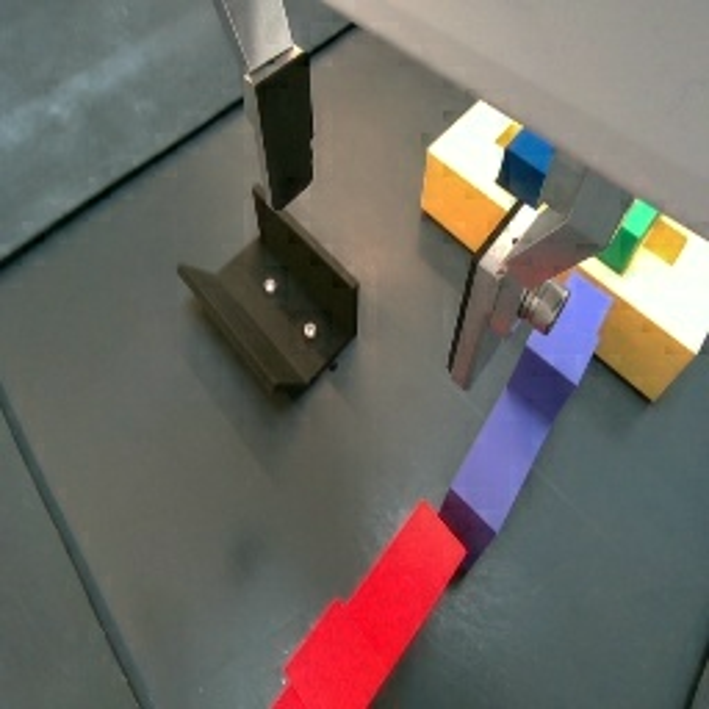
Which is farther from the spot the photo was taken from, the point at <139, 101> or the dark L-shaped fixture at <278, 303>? The point at <139, 101>
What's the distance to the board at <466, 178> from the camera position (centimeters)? 36 cm
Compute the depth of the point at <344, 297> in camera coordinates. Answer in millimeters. 331 mm
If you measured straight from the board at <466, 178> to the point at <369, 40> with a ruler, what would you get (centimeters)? 28 cm
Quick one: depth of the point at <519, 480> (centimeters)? 24 cm
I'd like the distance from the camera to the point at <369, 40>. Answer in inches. 22 in
